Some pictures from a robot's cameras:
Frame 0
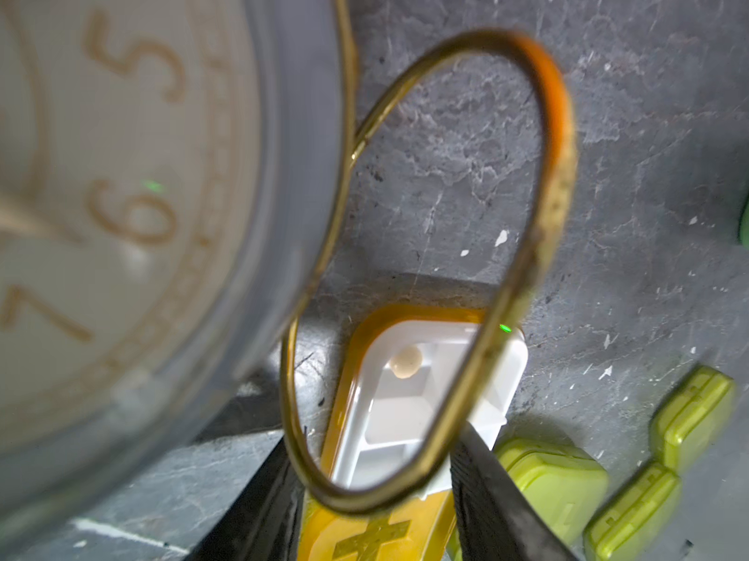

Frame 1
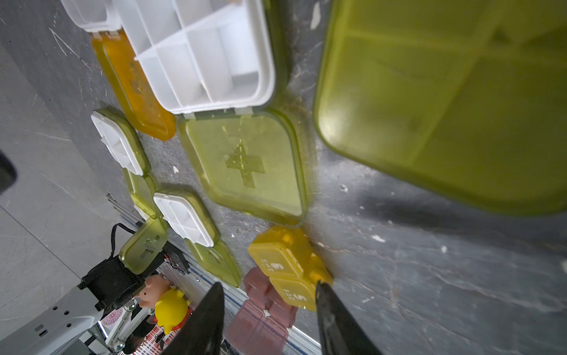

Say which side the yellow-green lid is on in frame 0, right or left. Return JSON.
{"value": "right"}
